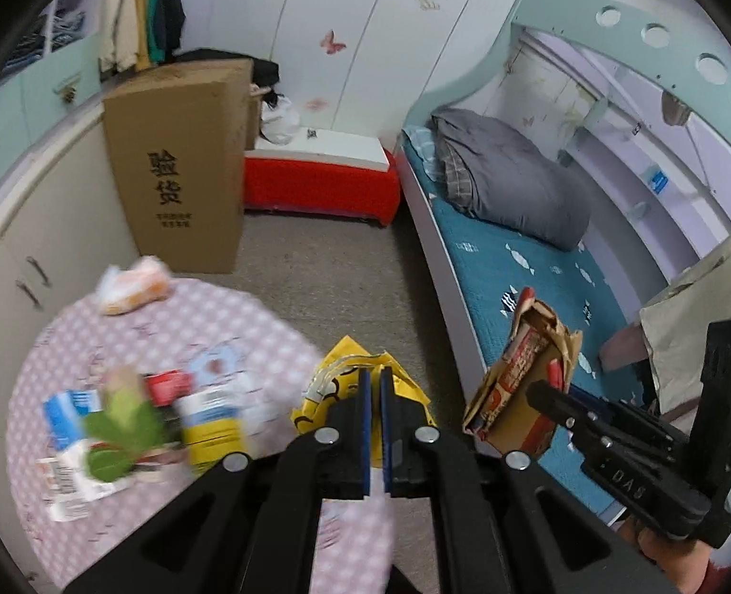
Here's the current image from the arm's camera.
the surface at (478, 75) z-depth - 1.142 m
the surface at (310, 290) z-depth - 1.259 m
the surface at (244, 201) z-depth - 1.283 m
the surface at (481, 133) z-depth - 1.193 m
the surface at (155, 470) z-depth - 0.213 m
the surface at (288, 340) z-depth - 0.352 m
